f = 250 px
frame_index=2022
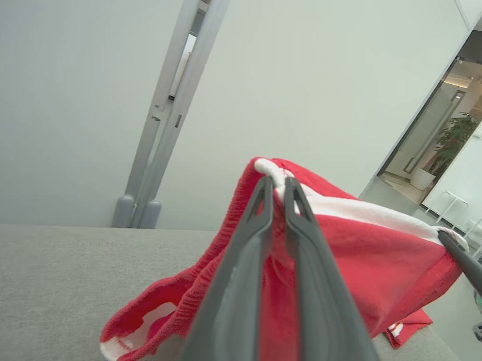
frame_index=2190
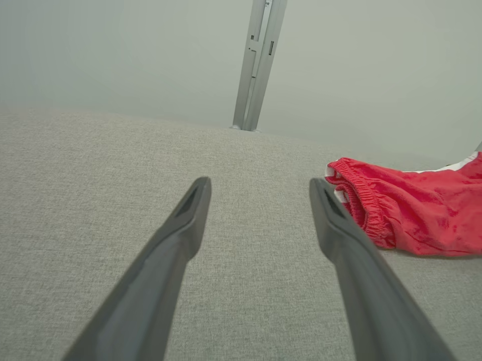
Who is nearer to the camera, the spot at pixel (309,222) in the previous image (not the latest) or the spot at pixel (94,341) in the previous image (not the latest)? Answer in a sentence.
Of the two, the spot at pixel (309,222) in the previous image (not the latest) and the spot at pixel (94,341) in the previous image (not the latest), the one nearest the camera is the spot at pixel (309,222) in the previous image (not the latest).

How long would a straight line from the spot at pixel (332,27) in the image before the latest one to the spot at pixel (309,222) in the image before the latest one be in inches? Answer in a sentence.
The estimated distance from the spot at pixel (309,222) in the image before the latest one to the spot at pixel (332,27) in the image before the latest one is 29.9 in.

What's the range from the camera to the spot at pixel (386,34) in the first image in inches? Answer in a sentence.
From where the picture was taken, the spot at pixel (386,34) in the first image is about 28.3 in away.

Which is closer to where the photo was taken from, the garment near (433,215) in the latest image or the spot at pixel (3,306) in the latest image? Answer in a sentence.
For the garment near (433,215) in the latest image versus the spot at pixel (3,306) in the latest image, closer to the camera is the spot at pixel (3,306) in the latest image.

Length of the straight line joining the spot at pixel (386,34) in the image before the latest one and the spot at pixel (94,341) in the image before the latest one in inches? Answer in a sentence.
distance from the spot at pixel (386,34) in the image before the latest one to the spot at pixel (94,341) in the image before the latest one is roughly 39.3 in

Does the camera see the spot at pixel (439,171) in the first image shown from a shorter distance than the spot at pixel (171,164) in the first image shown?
no

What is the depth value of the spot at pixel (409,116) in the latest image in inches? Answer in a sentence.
The distance from the camera to the spot at pixel (409,116) in the latest image is 32.0 in.

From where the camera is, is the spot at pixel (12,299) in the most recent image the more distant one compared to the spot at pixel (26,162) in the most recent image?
no

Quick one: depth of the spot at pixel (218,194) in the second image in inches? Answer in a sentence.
The depth at the spot at pixel (218,194) in the second image is 11.3 in.

